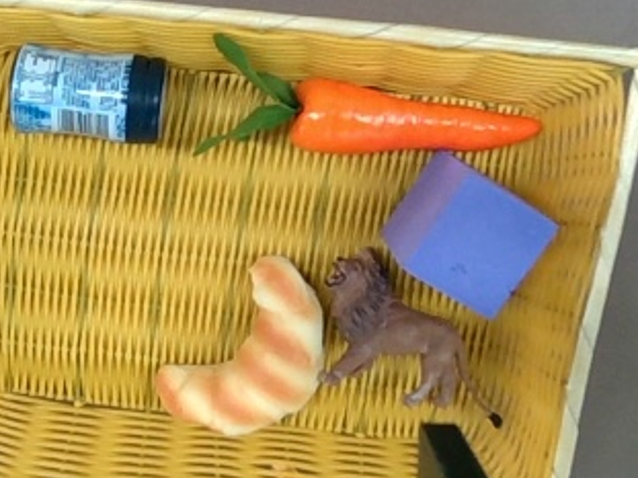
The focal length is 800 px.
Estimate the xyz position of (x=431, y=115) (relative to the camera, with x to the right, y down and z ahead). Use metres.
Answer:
(0.061, -0.068, 0.438)

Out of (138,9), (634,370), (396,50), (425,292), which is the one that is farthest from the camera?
(634,370)

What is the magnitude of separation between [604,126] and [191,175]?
8.90 inches

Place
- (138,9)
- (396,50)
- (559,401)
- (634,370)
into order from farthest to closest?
1. (634,370)
2. (559,401)
3. (396,50)
4. (138,9)

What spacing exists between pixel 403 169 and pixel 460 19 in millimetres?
92

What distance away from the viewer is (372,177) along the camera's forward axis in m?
0.468

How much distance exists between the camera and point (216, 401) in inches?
18.70

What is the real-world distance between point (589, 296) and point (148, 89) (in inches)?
9.93

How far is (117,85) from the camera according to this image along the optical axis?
15.61 inches

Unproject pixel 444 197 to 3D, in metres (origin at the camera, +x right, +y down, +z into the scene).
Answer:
(0.064, -0.022, 0.423)

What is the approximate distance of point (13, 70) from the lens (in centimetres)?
38.9

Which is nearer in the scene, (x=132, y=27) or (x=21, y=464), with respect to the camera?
(x=132, y=27)

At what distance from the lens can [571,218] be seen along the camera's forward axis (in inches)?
17.52

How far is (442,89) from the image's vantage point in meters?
0.445

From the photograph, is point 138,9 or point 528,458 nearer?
point 138,9

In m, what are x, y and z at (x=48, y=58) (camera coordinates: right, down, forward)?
(-0.140, -0.093, 0.392)

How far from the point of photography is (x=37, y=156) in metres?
0.450

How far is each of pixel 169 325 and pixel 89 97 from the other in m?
0.157

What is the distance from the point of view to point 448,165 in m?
0.437

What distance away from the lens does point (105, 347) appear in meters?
0.489

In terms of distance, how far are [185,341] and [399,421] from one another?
0.461 feet

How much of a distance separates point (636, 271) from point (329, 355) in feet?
0.631
